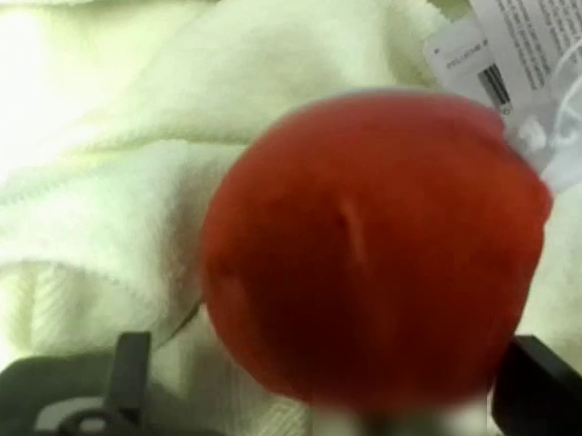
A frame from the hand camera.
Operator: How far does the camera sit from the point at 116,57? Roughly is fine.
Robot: ~20 centimetres
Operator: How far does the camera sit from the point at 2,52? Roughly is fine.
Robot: ~19 centimetres
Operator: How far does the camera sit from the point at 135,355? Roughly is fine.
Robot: ~14 centimetres
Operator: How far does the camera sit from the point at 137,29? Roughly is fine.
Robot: ~20 centimetres
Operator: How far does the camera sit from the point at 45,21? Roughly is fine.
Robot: ~19 centimetres
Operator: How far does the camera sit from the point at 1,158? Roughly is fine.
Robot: ~20 centimetres
